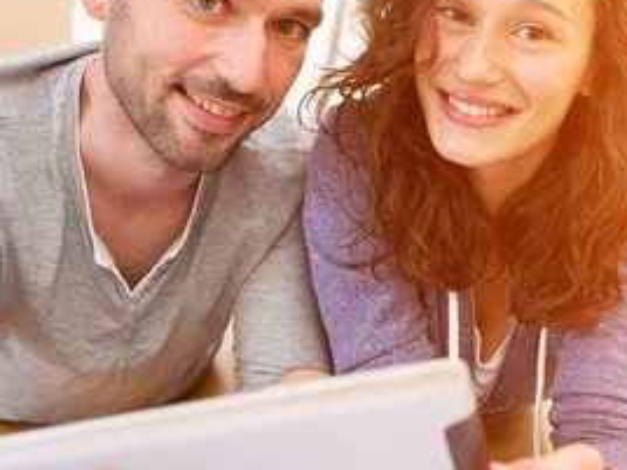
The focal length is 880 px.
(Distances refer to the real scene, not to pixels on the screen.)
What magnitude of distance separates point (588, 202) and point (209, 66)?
37cm

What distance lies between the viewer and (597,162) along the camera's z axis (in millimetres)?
821

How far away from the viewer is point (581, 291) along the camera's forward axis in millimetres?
775

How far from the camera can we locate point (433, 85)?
0.81 m

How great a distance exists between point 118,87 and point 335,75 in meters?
0.22

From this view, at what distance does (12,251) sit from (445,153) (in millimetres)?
396

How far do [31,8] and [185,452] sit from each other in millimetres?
1869

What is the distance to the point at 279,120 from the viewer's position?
103 cm

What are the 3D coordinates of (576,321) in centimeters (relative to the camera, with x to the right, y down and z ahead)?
(24, 8, 77)

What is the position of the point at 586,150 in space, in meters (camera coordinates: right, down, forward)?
(0.26, -0.08, 0.83)

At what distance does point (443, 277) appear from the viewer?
0.84 m

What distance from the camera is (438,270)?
832 millimetres

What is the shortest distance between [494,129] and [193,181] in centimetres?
30

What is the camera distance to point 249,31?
30.6 inches

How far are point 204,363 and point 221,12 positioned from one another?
0.53m

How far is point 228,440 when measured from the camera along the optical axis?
34cm

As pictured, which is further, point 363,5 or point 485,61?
point 363,5

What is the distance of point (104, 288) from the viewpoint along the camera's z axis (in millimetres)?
850

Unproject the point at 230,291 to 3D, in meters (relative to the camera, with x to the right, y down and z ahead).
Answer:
(-0.09, 0.06, 0.93)

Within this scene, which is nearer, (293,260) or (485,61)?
(485,61)

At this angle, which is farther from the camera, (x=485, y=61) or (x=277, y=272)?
(x=277, y=272)
